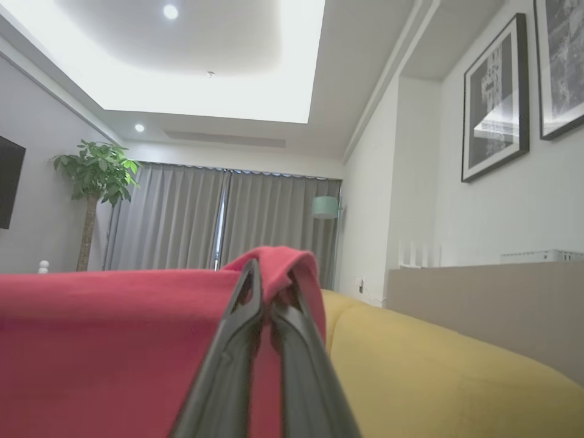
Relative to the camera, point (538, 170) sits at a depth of 1.14 m.
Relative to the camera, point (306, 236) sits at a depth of 3.75 m.
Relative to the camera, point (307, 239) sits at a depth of 3.73 m.
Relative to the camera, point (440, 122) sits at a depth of 1.99 m.
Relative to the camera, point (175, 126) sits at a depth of 3.51 m.
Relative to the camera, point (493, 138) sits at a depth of 1.37 m.
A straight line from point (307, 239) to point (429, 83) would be 2.14 m long.
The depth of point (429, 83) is 2.04 m.
